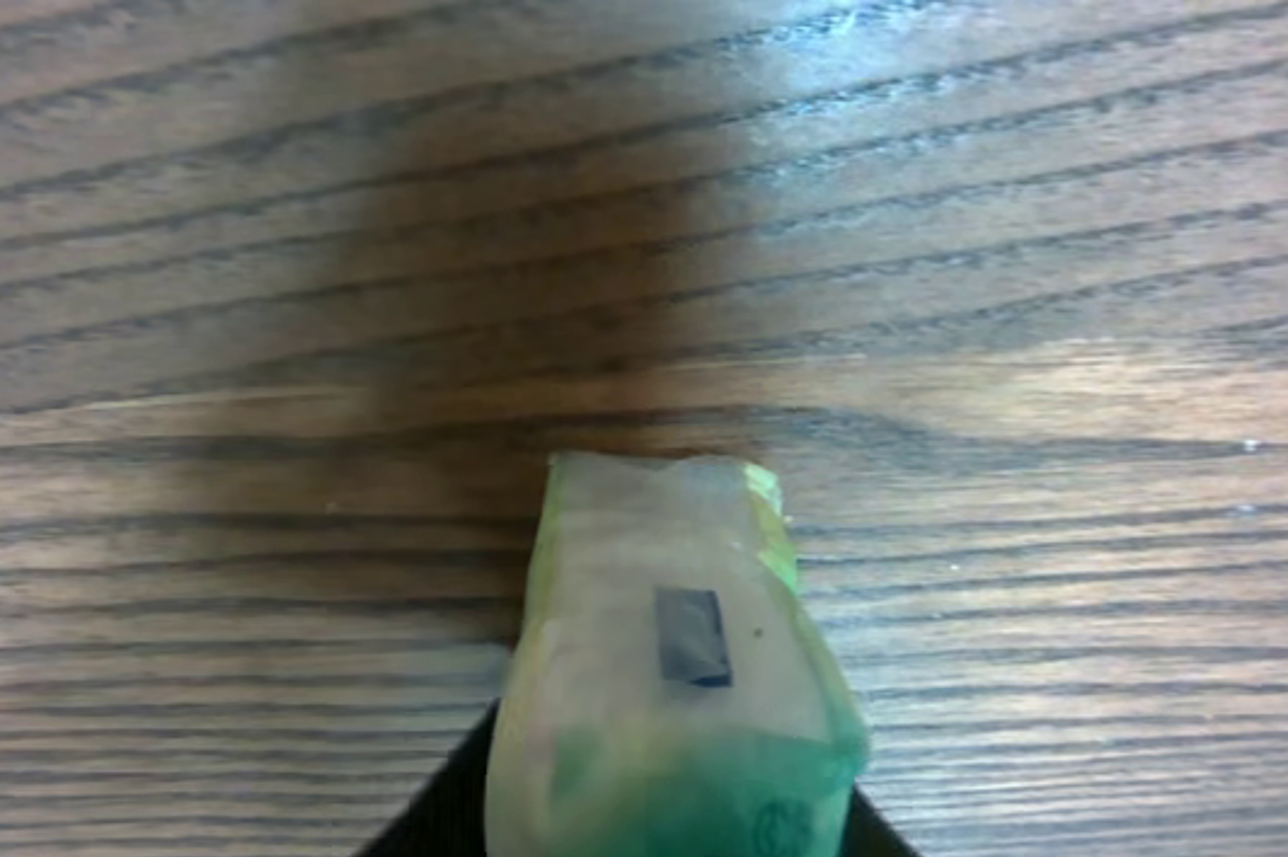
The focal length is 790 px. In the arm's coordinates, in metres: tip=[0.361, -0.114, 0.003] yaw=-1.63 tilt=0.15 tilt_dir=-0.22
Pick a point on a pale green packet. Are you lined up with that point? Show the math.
Pale green packet: pixel (679, 679)
Where the gripper would land: (634, 664)
Error right in the picture: about 0.003 m
Error up in the picture: about 0.025 m
Picture right, in the arm's axes = (cos(yaw), sin(yaw)) = (cos(-1.63), sin(-1.63)) = (-0.059, -0.998)
Picture up, in the arm's axes = (-sin(yaw), cos(yaw)) = (0.998, -0.059)
Move = error right * picture right + error up * picture up = 0.003 * (-0.059, -0.998) + 0.025 * (0.998, -0.059) = (0.025, -0.004) m
New position = tip + move = (0.361, -0.114) + (0.025, -0.004) = (0.386, -0.118) m
Distance to move = sqrt(0.025^2 + (-0.004)^2) = 0.025 m
Lined up (within 0.02 m)? 0.025 >= 0.02, so no
